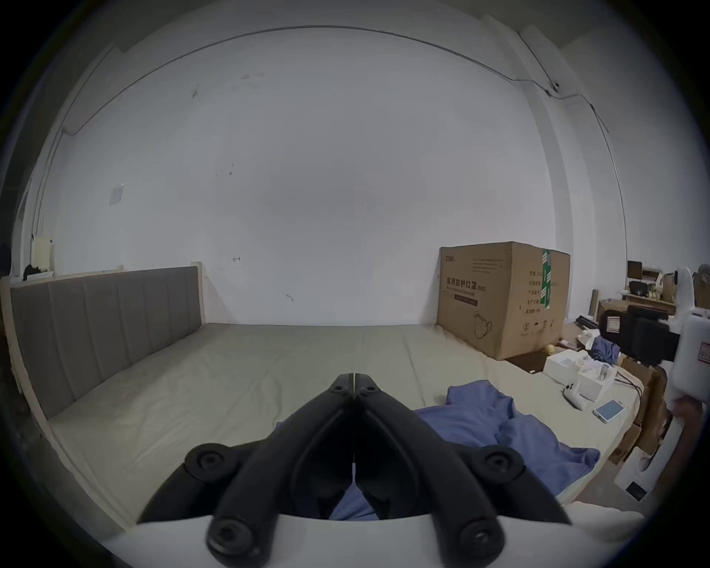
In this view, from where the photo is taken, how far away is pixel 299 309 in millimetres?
1203

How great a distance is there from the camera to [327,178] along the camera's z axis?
114.1 centimetres

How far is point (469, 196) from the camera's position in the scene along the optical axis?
1.262 meters

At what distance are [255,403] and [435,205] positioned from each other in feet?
4.539

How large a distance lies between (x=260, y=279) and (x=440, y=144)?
4.953 feet

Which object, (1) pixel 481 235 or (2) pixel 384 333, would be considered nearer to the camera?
(2) pixel 384 333

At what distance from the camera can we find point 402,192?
1.204 m

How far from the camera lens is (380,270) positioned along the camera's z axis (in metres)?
1.241

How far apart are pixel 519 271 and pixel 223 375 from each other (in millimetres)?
1160

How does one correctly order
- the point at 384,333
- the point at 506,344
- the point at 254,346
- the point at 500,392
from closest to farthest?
the point at 500,392 → the point at 506,344 → the point at 254,346 → the point at 384,333

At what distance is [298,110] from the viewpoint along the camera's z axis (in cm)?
105.4

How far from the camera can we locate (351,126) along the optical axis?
1.116 meters

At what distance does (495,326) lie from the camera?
0.759 meters

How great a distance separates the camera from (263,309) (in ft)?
3.858

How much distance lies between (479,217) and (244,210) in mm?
1559

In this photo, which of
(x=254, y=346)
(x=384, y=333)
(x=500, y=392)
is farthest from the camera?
(x=384, y=333)

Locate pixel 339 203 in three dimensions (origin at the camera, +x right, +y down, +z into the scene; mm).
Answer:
(-92, -476, 1168)

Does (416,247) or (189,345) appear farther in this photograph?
(416,247)

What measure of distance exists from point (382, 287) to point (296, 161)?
939 millimetres

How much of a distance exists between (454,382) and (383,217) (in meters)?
0.962

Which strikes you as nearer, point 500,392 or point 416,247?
point 500,392

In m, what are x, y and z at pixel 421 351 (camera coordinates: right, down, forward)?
(0.286, 0.288, 0.854)

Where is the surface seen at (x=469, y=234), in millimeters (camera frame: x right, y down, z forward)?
(791, -348, 1290)
